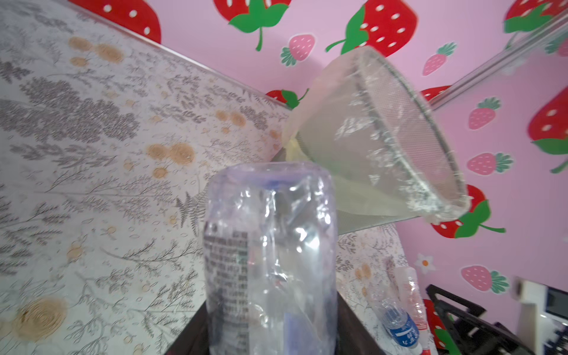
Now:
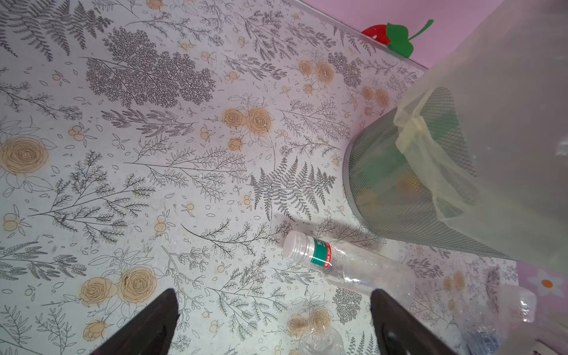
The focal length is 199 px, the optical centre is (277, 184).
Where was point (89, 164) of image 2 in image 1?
out of view
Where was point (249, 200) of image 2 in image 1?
[176, 220]
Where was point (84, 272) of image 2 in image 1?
out of view
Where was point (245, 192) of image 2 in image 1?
[171, 213]
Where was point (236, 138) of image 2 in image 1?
[161, 167]
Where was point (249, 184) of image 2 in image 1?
[175, 205]
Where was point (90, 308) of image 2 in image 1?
out of view
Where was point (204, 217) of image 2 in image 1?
[127, 238]
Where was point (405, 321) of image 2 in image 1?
on the gripper
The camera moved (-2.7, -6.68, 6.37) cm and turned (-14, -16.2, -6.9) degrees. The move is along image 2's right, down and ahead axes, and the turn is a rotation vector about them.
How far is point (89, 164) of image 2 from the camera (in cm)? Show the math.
Same point in image 1: out of view, so can't triangulate
Depth by eye ≈ 23.7 cm
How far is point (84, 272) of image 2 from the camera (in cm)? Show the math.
Same point in image 1: out of view, so can't triangulate
Depth by eye ≈ 22.2 cm
